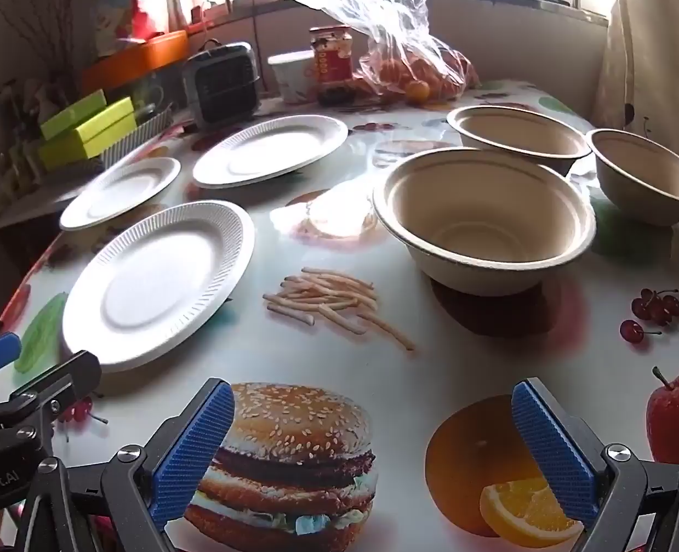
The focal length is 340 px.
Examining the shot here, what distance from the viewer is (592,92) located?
551mm

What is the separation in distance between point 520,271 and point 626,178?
0.155 meters

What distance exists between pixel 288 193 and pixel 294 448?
8.53 inches

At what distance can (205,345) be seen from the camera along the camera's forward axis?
0.593 feet

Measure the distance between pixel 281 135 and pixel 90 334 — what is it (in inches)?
11.93

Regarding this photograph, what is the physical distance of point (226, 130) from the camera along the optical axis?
0.482m

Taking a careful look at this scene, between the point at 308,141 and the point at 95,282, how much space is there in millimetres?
265

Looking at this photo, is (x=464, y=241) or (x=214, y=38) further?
(x=214, y=38)

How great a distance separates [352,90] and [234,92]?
0.625 feet

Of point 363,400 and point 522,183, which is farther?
point 522,183

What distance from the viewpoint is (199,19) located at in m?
0.645

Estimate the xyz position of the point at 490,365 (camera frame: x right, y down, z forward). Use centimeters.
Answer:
(7.3, 4.3, 14.7)

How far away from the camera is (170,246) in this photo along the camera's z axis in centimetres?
25.8

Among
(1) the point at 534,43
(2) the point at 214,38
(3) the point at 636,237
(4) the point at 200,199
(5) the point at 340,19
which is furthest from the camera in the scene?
(2) the point at 214,38

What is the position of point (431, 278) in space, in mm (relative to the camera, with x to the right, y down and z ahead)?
(54, 2, 195)

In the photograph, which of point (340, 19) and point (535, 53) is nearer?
point (340, 19)

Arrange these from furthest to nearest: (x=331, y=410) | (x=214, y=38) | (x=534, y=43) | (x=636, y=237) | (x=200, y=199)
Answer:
1. (x=214, y=38)
2. (x=534, y=43)
3. (x=200, y=199)
4. (x=636, y=237)
5. (x=331, y=410)

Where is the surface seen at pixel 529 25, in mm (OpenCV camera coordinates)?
(405, -569, 507)

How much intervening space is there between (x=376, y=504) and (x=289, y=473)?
0.127ft

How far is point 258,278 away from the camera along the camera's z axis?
21.6 cm

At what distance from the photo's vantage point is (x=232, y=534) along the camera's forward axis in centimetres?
10.4

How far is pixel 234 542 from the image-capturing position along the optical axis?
0.332 ft

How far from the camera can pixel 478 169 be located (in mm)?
219
